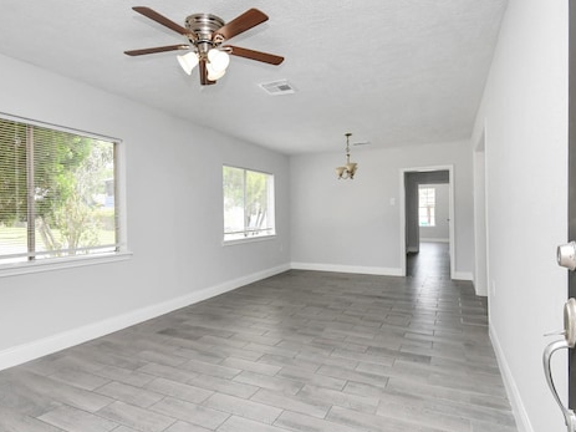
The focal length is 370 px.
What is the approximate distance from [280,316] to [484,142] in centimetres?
291

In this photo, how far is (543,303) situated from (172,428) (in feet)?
6.54

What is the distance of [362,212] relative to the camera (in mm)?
7485

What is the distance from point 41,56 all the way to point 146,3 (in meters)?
1.34

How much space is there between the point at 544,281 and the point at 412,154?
5.76 metres

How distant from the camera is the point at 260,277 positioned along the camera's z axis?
6762mm

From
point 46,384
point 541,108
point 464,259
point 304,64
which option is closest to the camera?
point 541,108

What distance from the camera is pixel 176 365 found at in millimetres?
2978

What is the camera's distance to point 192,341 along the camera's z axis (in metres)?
3.51

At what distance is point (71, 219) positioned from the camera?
3.55 meters

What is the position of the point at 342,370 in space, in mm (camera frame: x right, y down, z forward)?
(419, 1194, 2908)

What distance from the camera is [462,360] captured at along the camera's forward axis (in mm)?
3126

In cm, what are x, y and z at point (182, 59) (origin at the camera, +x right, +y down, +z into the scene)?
(-65, -96, 225)

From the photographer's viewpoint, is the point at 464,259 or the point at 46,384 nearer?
the point at 46,384

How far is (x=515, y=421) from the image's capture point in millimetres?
2216

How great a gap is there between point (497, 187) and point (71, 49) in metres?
3.44

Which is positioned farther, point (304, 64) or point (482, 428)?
point (304, 64)

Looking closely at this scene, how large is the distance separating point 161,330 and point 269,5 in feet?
10.4

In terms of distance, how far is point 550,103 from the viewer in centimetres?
143

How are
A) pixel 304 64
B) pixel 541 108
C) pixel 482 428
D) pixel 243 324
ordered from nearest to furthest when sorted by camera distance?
1. pixel 541 108
2. pixel 482 428
3. pixel 304 64
4. pixel 243 324

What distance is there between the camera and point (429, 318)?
4.33 metres

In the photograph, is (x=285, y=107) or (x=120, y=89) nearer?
(x=120, y=89)

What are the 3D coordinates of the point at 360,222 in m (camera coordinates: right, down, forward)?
(1.43, 0.12, 7.49)
